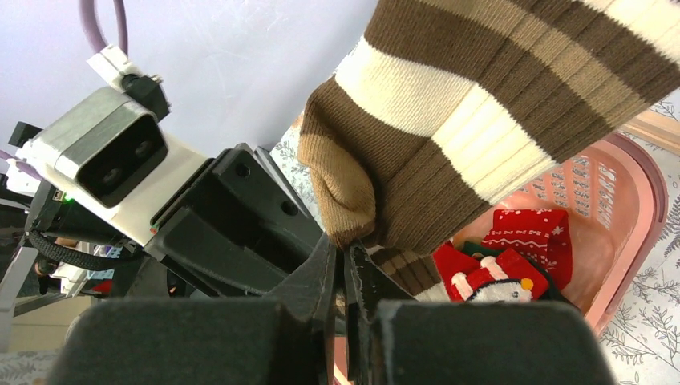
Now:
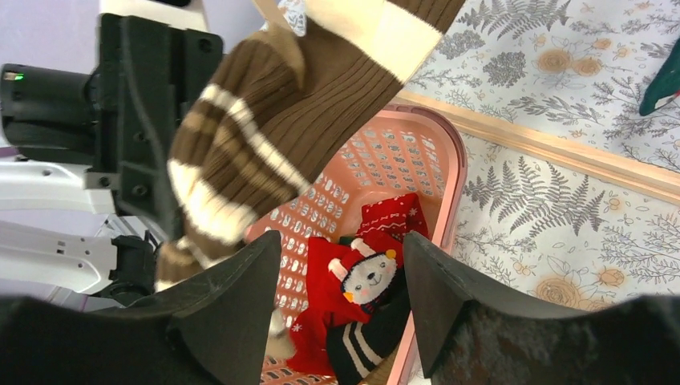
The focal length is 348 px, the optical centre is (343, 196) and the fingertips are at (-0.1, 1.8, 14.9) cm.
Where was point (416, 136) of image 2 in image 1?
[592, 162]
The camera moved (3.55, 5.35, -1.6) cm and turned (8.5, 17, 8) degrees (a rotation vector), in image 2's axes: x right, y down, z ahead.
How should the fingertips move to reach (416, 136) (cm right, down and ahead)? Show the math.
In image 1: (592, 162)
Lens distortion: small
Corrected for the turn = (592, 162) rotated by (-8.5, -17, -8) degrees = (456, 192)
Disparity in y = 192 - 136 = 56 px
Pixels from centre = 192 - 196 = -4 px
Depth = (focal length * move down - pixels from centre * move ahead) / disparity = (348 * 5.35 - (-4) * (-1.6)) / 56 = (1861.8 - 6.4) / 56 = 1855.4 / 56 = 33.1 cm
Right of the camera = (x - centre x) * depth / focal length = (416 - 343) * 33.1 / 348 = 6.9 cm
Down from the camera = (y - centre y) * depth / focal length = (136 - 196) * 33.1 / 348 = -5.7 cm
From the fingertips = (right, down, depth) - fingertips = (6.9, -5.7, 33.1) - (-0.1, 1.8, 14.9) = (7.0, -7.5, 18.2) cm
If I closed now, would that point be between the fingertips? no
